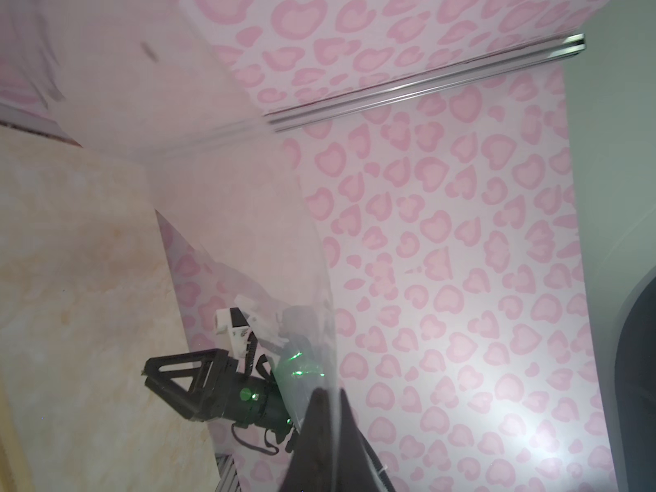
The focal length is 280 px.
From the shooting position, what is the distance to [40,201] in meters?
0.375

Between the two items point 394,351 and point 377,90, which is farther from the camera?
point 394,351

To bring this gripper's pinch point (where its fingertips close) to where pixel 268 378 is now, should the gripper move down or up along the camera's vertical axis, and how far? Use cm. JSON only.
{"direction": "down", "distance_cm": 13.1}

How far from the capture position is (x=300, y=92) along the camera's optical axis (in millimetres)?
532

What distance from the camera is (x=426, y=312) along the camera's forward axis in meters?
0.669

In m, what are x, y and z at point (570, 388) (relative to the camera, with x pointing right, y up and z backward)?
(0.592, -0.324, -0.674)

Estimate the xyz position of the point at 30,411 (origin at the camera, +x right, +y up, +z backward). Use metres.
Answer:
(-0.347, -0.181, -0.319)

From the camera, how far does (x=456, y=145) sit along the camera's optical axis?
2.032 ft

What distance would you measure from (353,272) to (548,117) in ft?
1.756

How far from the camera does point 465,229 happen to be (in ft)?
2.110

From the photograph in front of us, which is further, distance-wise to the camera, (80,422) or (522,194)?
(522,194)

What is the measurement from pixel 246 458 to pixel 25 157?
0.750 metres

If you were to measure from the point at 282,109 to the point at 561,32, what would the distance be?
0.578m

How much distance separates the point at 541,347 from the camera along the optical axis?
2.195 ft

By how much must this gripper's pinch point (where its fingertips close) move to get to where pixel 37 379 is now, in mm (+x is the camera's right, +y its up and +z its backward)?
(-351, -101, -238)

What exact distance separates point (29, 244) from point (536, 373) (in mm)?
994

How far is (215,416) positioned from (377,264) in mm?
441

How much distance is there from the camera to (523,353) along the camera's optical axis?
2.205ft

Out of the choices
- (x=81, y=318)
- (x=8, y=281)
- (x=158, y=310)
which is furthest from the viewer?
(x=158, y=310)

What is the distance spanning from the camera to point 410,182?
63.3 cm

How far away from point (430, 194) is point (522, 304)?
0.335 m

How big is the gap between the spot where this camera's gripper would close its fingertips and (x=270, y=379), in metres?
0.347

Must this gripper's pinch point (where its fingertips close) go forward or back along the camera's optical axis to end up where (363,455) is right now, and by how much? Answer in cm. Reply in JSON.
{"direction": "back", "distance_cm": 3.0}

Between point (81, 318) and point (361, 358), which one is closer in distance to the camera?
point (81, 318)

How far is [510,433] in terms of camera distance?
688 millimetres

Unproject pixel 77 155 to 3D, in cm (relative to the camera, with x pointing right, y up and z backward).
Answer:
(-40.8, 13.9, -44.6)

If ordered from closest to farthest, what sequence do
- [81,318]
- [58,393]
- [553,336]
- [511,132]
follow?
[58,393] < [81,318] < [511,132] < [553,336]
